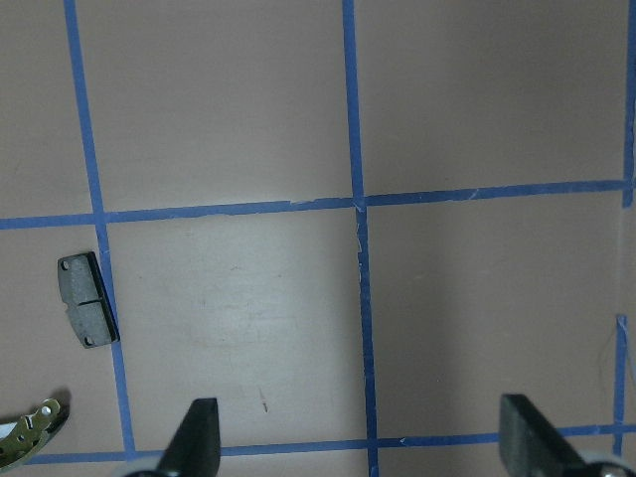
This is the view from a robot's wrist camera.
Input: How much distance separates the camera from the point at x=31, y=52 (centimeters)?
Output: It's 40.5 cm away.
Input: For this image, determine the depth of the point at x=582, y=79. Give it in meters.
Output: 0.402 m or so.
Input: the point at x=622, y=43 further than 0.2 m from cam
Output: yep
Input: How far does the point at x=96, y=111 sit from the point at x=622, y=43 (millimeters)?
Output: It comes to 465 mm.
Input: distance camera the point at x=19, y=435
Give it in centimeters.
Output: 43.1 cm from the camera.
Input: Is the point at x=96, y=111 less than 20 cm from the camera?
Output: nope
